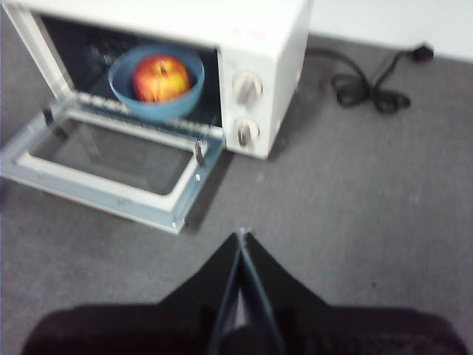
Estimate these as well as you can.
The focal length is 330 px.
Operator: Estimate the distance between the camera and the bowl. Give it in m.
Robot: 0.412 metres
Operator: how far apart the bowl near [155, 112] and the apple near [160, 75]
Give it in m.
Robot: 0.046 metres
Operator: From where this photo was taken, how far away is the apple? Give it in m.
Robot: 0.413 metres
